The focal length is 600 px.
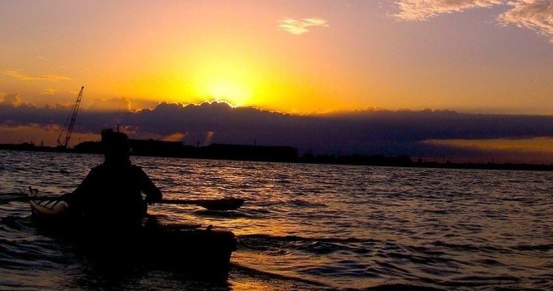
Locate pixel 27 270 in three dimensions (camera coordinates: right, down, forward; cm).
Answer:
(-435, 220, 1083)

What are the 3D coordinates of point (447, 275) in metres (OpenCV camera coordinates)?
(3.54, 2.70, 12.23)

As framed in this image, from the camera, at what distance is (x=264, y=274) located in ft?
38.1

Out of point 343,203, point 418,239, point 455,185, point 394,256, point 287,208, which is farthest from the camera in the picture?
point 455,185

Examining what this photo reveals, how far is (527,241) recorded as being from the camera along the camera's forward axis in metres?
18.0

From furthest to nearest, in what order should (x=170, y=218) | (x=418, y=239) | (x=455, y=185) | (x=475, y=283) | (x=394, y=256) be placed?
(x=455, y=185) > (x=170, y=218) > (x=418, y=239) > (x=394, y=256) > (x=475, y=283)

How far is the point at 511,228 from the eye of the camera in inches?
852

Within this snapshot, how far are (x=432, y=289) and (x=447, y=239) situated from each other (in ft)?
24.4

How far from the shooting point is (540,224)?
920 inches

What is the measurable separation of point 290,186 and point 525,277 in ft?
129

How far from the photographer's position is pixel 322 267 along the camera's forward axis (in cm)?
1273

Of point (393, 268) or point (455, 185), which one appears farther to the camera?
point (455, 185)

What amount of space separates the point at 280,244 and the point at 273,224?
4376 millimetres

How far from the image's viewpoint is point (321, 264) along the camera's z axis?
13.0m

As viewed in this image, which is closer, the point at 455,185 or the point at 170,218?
the point at 170,218

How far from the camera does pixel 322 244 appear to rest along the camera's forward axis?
15887 millimetres

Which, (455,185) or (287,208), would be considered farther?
(455,185)

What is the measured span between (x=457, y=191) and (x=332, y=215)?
30.2m

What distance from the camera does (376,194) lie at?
139ft

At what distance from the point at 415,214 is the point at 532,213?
278 inches

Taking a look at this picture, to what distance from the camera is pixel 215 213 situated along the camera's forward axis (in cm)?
2394

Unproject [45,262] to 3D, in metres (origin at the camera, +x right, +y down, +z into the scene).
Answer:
(-4.35, 2.21, 11.64)

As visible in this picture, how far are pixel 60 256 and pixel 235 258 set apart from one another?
3532mm
